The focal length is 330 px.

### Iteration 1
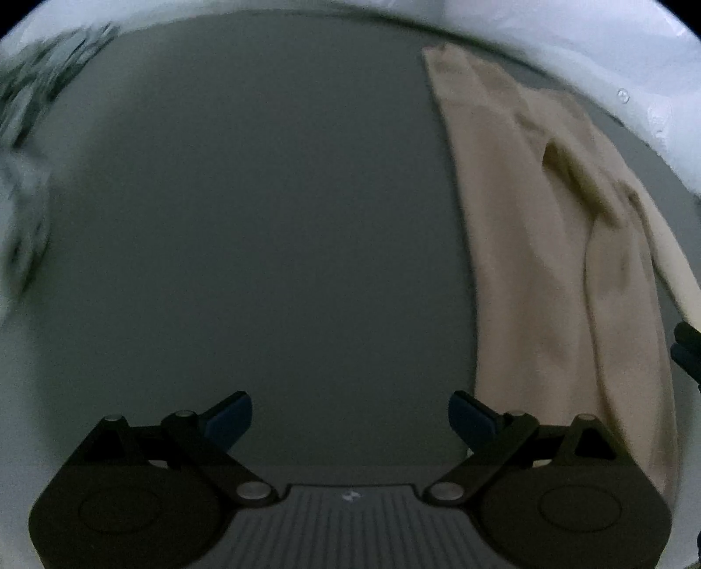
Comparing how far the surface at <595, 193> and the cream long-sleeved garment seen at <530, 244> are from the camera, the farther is the surface at <595, 193>.
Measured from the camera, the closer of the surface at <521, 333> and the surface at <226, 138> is the surface at <521, 333>.
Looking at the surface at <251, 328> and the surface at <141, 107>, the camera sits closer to the surface at <251, 328>.

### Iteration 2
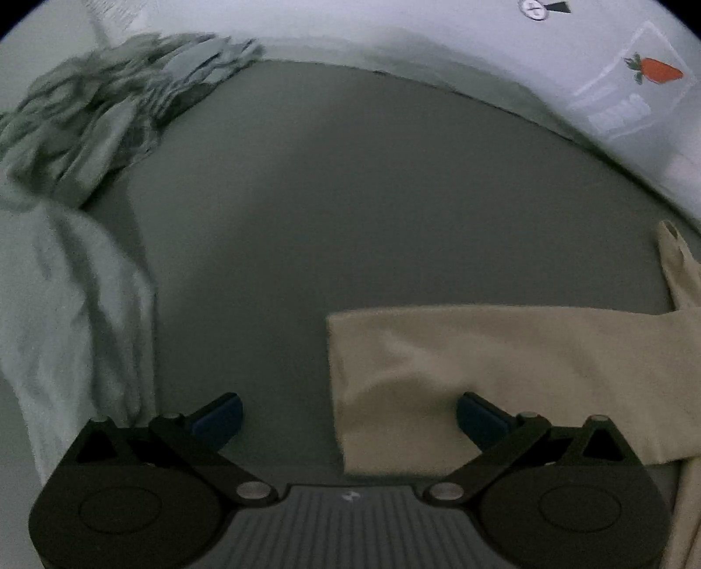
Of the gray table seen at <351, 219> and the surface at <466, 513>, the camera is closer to the surface at <466, 513>.
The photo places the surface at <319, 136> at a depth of 25 centimetres.
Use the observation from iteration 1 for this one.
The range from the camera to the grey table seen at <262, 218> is 24 centimetres.
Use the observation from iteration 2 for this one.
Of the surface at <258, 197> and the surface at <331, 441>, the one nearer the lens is the surface at <331, 441>.
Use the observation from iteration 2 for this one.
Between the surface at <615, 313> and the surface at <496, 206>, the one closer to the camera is the surface at <615, 313>.
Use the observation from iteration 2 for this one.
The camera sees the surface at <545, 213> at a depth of 22 centimetres.
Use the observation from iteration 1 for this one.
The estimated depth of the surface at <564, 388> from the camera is 22 centimetres.
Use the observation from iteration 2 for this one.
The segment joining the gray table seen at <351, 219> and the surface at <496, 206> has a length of 11 centimetres.
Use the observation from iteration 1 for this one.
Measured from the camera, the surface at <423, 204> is 26 centimetres away.
